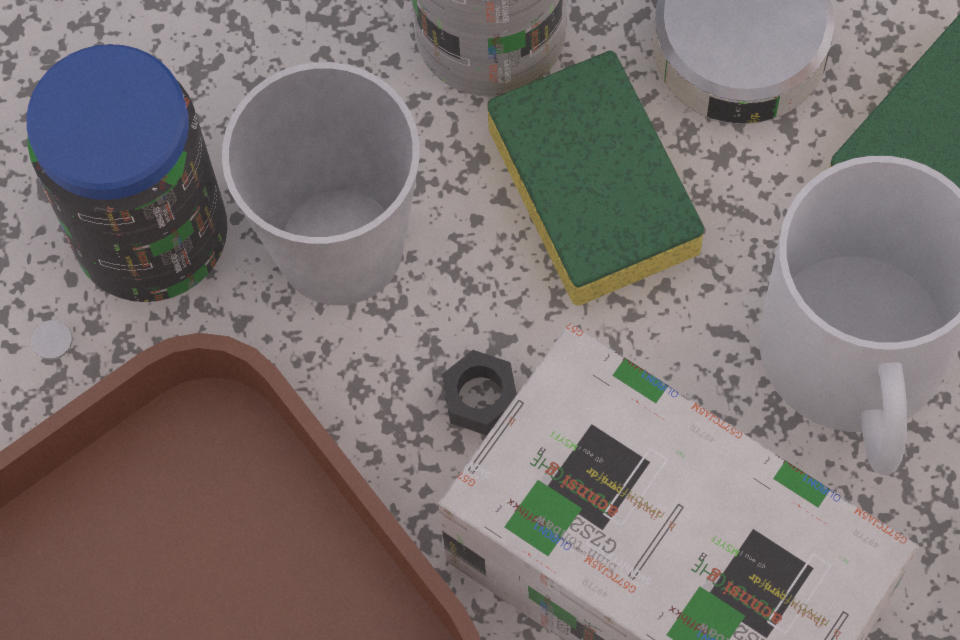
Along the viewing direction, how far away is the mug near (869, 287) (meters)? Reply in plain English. In this image, the depth of the mug near (869, 287) is roughly 1.205 metres.
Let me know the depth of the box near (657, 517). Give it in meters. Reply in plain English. The box near (657, 517) lies at roughly 1.074 metres from the camera.
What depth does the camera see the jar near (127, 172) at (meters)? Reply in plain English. Looking through the camera, the jar near (127, 172) is about 1.091 metres away.
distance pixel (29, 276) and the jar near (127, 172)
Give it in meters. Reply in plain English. The real-world distance between pixel (29, 276) and the jar near (127, 172) is approximately 0.152 metres.
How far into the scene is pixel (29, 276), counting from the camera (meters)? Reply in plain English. The camera sees pixel (29, 276) at a depth of 1.222 metres.
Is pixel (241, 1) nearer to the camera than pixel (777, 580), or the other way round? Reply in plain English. Of pixel (777, 580) and pixel (241, 1), the one in front from the camera's view is pixel (777, 580).
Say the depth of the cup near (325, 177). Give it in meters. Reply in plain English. Judging by eye, the cup near (325, 177) is 1.217 metres from the camera.
